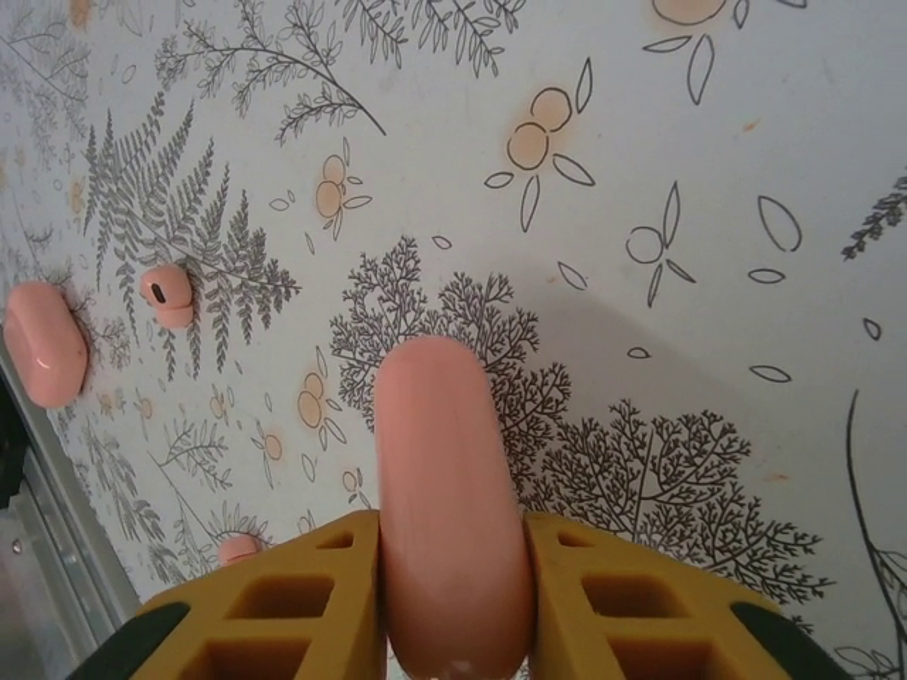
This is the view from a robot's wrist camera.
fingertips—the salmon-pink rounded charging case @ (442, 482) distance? 18 mm
